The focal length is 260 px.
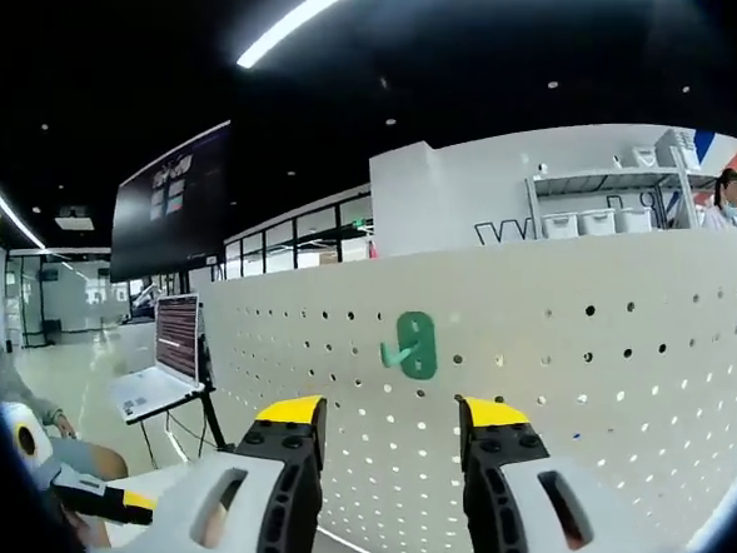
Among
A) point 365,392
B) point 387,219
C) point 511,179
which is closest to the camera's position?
point 365,392

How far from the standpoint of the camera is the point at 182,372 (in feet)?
1.848

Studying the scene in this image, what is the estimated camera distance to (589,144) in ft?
5.363

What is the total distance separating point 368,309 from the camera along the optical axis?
179mm

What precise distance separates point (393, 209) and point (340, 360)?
2.734 meters

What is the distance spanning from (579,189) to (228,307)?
100.97 inches

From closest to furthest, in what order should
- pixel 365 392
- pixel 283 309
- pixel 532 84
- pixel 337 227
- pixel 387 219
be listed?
1. pixel 365 392
2. pixel 283 309
3. pixel 532 84
4. pixel 387 219
5. pixel 337 227

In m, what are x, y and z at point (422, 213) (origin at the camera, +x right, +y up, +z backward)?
(0.546, 0.648, -2.623)

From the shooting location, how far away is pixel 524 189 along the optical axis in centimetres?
211.1

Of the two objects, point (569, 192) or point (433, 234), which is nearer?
point (569, 192)

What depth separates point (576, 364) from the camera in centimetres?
10.4

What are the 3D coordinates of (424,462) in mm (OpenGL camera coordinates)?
(39, -137, -157)

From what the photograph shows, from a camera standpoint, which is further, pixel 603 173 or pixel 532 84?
pixel 532 84

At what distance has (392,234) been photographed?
2.810m

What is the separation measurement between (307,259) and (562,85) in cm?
438.0

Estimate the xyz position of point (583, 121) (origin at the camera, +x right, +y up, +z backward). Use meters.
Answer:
(2.111, 1.568, -1.637)

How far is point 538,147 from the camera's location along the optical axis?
77.67 inches

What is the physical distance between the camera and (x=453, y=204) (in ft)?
8.313

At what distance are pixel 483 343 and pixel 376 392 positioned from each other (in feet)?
0.284

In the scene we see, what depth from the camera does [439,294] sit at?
0.150 meters

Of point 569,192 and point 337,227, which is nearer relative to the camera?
point 569,192

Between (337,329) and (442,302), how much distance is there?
0.085 meters

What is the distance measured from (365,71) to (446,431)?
2.358 m
